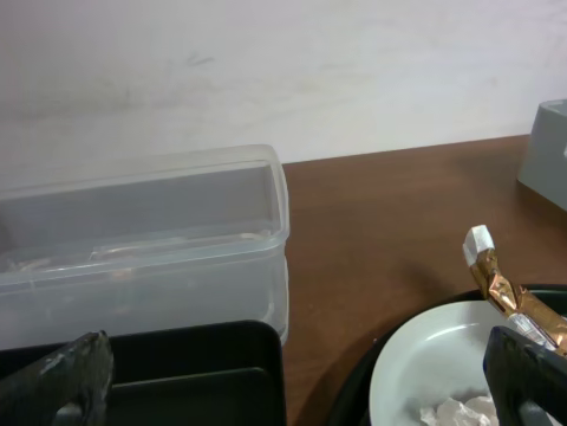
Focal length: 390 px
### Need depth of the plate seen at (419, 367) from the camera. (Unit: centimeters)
Roughly 26.6 centimeters.

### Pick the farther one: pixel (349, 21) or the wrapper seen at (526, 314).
Pixel (349, 21).

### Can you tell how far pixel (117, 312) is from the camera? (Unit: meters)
Roughly 0.289 meters.

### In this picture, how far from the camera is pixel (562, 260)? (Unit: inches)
Roughly 14.3 inches.

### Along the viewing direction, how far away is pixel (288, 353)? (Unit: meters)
Roughly 0.307 meters.

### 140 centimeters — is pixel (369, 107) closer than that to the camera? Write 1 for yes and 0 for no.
1

